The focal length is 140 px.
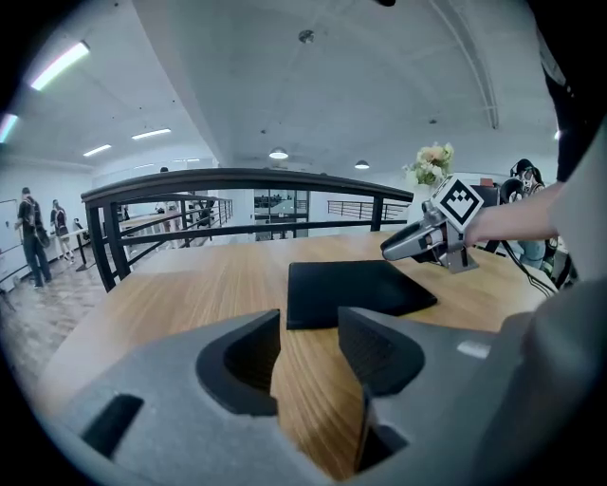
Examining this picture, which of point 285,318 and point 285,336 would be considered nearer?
point 285,336

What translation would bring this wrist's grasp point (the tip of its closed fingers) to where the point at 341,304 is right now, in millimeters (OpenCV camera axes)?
(37, 30, 65)

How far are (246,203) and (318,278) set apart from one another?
21.505 ft

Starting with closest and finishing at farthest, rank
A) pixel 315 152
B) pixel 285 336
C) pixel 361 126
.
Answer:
1. pixel 285 336
2. pixel 361 126
3. pixel 315 152

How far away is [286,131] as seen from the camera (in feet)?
11.751

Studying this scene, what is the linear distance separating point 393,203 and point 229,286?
228.05 inches

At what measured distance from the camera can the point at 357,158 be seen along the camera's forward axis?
4.896 meters

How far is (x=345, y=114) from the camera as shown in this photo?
9.136 feet

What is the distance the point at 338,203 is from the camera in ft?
23.164

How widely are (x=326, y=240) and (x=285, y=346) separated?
419 mm

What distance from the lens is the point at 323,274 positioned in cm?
24.9

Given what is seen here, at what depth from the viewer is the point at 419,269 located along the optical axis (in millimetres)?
293

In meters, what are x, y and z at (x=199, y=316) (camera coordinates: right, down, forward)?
(-0.142, 0.101, 0.149)

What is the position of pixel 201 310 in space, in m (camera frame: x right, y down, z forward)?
(-0.146, 0.098, 0.159)

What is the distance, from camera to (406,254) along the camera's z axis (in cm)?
22.1

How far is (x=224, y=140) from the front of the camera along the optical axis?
9.570 ft

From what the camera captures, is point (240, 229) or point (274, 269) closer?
point (274, 269)

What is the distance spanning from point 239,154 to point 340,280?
617.7 centimetres

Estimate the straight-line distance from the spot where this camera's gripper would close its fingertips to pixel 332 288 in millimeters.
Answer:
107

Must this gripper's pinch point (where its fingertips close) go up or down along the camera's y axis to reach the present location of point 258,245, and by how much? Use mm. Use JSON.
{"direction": "up", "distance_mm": 36}

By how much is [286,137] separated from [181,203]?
385.4 centimetres

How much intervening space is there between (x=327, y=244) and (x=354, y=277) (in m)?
0.239

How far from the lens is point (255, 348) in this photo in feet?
0.210

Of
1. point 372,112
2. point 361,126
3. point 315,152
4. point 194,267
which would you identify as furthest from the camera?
point 315,152

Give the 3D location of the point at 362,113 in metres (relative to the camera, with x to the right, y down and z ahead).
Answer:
(1.325, -3.059, 2.652)

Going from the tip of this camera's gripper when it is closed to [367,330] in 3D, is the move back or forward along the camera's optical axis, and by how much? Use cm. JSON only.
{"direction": "back", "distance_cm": 4.6}

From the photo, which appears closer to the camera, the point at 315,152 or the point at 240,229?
the point at 240,229
